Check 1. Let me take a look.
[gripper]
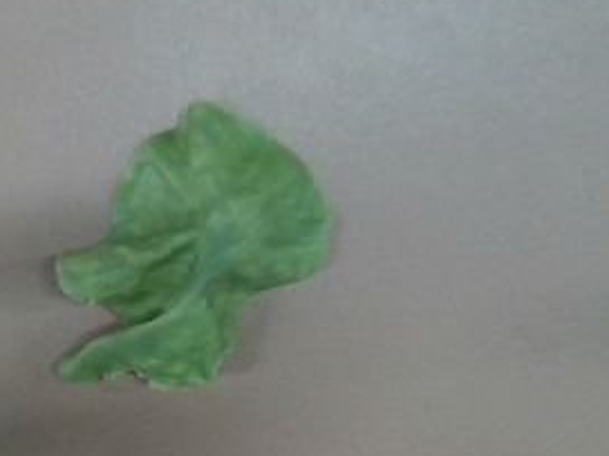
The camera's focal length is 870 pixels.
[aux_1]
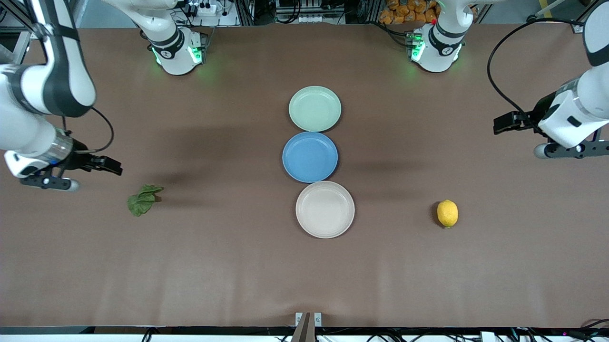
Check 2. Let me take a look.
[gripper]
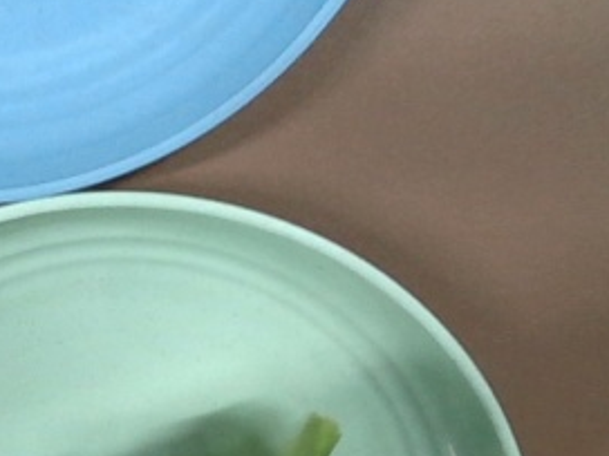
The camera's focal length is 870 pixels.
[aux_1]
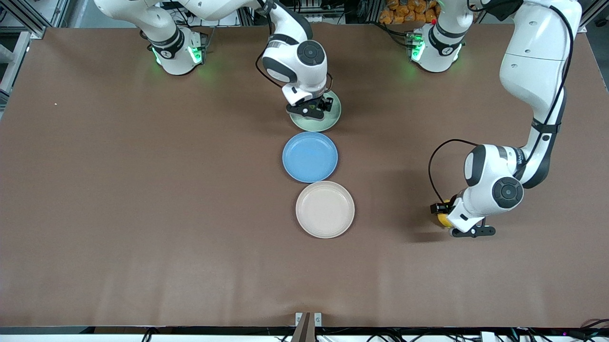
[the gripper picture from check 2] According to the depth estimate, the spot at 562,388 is 9 in from the camera.
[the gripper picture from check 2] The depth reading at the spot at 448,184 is 8 in.
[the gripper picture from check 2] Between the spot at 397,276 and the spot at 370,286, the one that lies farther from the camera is the spot at 397,276.
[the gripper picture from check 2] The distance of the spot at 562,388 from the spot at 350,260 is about 3 in.
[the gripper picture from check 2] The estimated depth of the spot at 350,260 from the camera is 7 in.
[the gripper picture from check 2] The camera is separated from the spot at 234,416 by 8 in.
